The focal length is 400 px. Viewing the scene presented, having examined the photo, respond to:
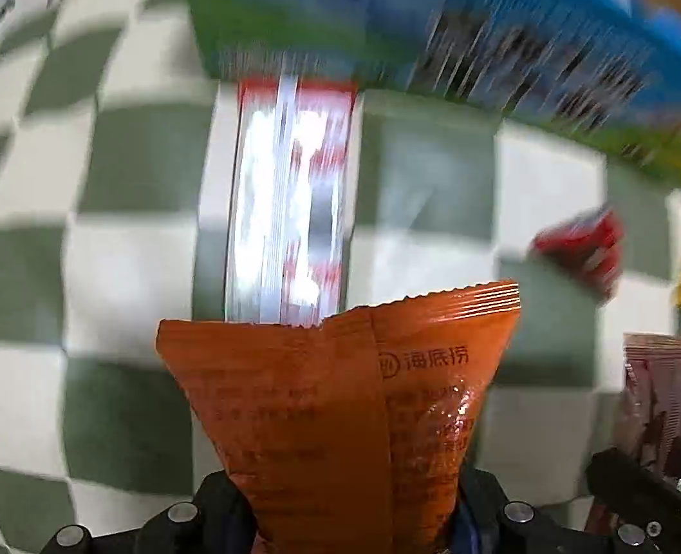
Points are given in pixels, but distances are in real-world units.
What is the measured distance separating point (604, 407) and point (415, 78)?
0.207m

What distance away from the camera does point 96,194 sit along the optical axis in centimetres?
18.0

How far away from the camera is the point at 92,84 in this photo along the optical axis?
18.6cm

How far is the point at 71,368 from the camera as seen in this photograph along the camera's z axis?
172 mm

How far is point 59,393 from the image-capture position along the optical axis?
0.560ft

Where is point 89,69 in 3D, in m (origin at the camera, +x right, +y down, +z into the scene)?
(-0.156, -0.137, 0.187)

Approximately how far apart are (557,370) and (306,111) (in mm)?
190

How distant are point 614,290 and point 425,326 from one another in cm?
18.1

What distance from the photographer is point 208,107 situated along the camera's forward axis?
190 millimetres

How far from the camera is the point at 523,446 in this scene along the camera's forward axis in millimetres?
181

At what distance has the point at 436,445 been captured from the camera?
76mm

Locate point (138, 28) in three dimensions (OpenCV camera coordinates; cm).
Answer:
(-12.9, -16.6, 19.4)

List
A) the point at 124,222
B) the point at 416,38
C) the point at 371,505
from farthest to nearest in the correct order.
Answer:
the point at 124,222
the point at 416,38
the point at 371,505

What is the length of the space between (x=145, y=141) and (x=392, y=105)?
0.131 metres

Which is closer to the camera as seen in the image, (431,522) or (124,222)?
(431,522)

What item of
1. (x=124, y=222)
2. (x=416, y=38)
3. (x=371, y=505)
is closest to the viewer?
(x=371, y=505)

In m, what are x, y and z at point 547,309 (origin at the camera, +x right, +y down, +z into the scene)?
(0.110, 0.015, 0.189)

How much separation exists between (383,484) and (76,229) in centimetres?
19.7

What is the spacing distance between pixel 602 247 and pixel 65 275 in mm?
290

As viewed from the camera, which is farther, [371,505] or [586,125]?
[586,125]

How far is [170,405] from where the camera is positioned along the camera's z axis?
17.5 cm

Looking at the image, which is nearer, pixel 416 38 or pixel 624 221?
pixel 416 38

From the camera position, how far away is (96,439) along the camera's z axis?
0.559 feet
